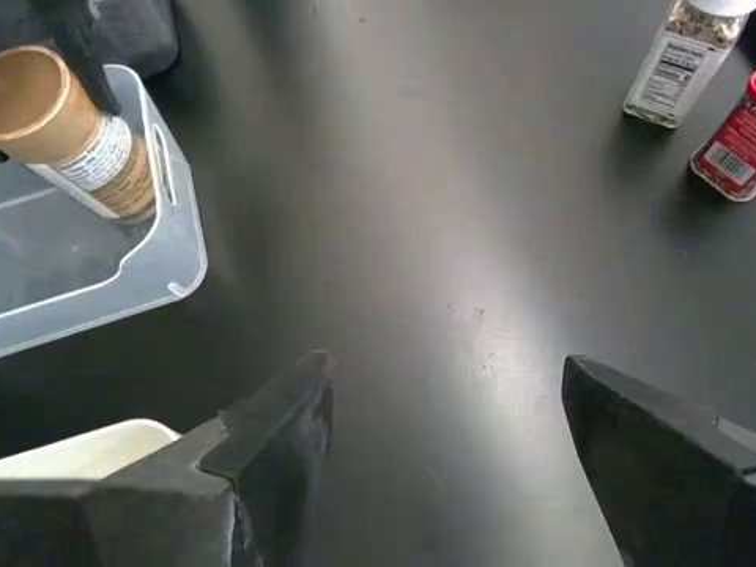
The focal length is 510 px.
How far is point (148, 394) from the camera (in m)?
0.33
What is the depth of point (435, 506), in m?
0.29
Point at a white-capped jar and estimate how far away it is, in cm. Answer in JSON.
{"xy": [703, 25], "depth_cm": 29.8}
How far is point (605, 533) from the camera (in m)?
0.28
